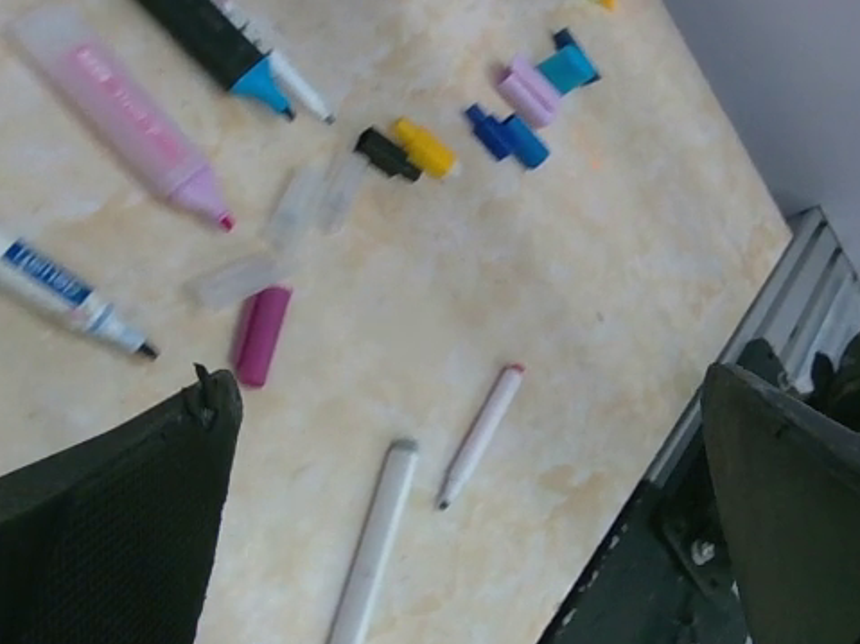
Operator: How far into the scene is the pink highlighter seen at (69, 54), counting from the camera? (in cm) Number only.
Robot: 28.2
Operator: How far into the scene is the magenta cap seen at (264, 311), counting from the camera? (in cm) Number only.
Robot: 30.6
Operator: How wide do my fingers need to spread to hold the pink highlighter seen at (69, 54)? (in cm) Number only.
Robot: 2.3
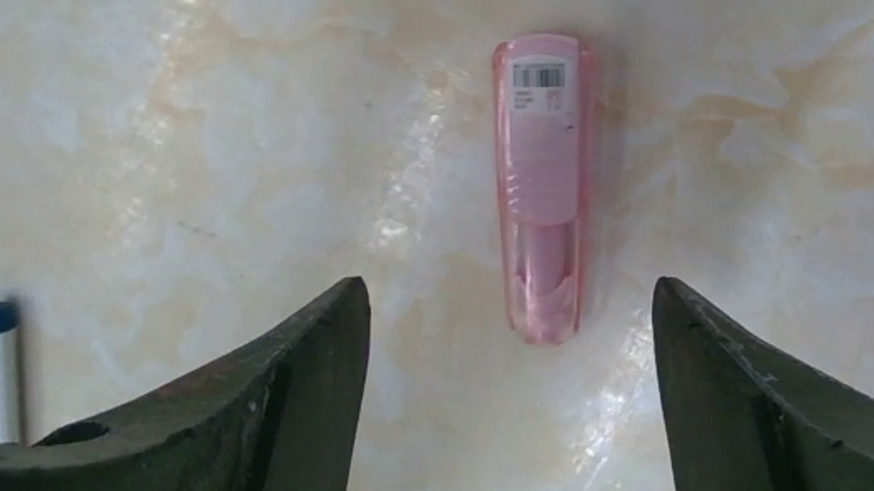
Operator: How far into the scene is the pink highlighter seen at (543, 62), counting from the camera? (in cm) Number only.
Robot: 18.2
